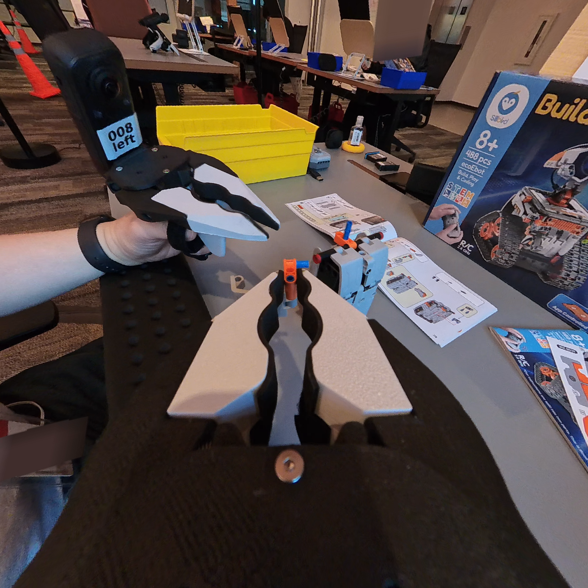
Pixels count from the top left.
1. Can you see whether point (50, 385) or point (529, 462) is farther from the camera?
A: point (50, 385) B: point (529, 462)
A
2. Can you tell how far point (168, 393) is from the camera?
A: 12.2 cm B: 6.8 cm C: 3.9 cm D: 2.2 cm
B
3. quick check: point (59, 155) or point (492, 230) closer to cam?
A: point (59, 155) B: point (492, 230)
B
4. Between point (127, 342) and point (59, 155), how far is it?
A: 81.8 cm B: 548.9 cm C: 291.0 cm D: 154.3 cm
C
